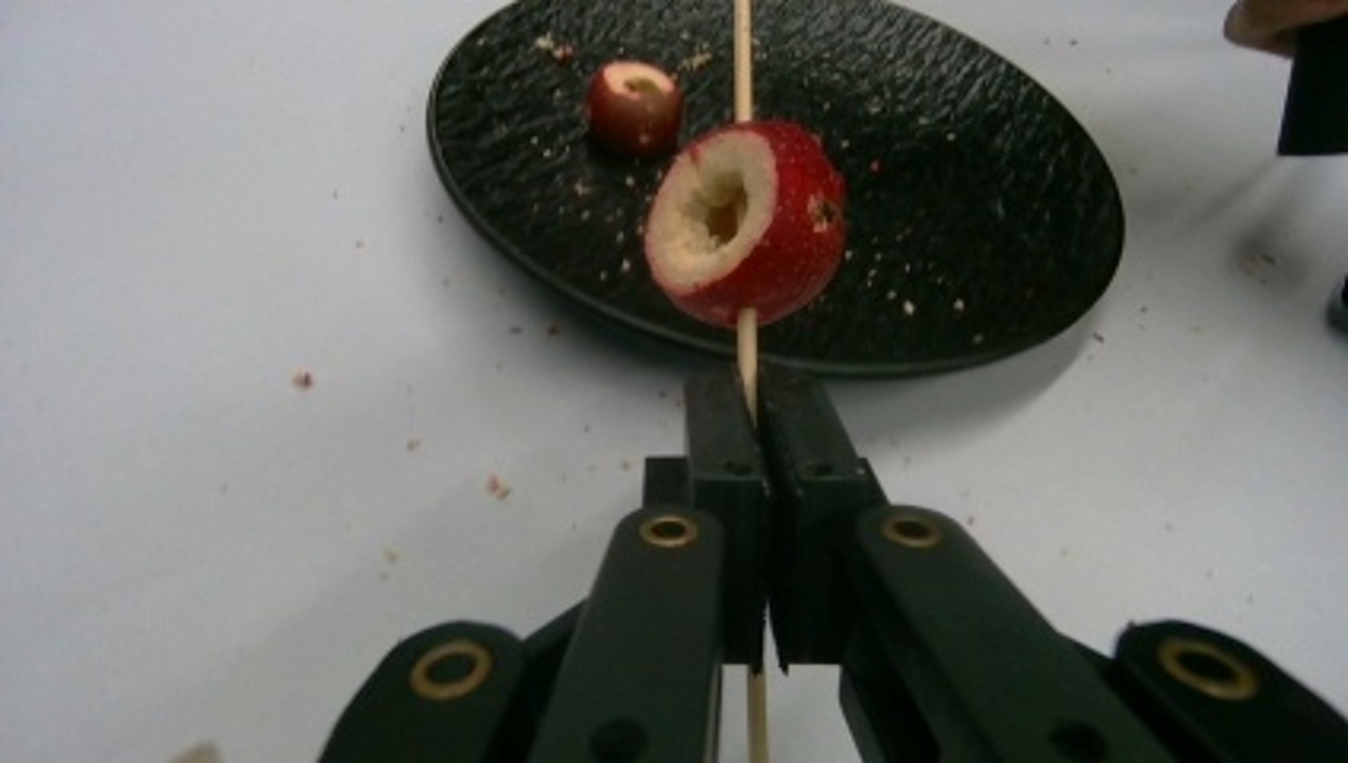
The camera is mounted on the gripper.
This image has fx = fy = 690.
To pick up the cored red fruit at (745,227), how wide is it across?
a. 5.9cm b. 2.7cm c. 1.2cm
b
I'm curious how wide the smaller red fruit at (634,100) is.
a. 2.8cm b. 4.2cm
a
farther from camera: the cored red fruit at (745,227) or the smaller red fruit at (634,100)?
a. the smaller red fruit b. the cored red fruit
a
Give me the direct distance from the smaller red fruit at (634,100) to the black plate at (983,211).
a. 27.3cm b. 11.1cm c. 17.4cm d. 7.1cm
b
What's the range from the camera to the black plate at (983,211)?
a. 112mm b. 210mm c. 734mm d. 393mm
b
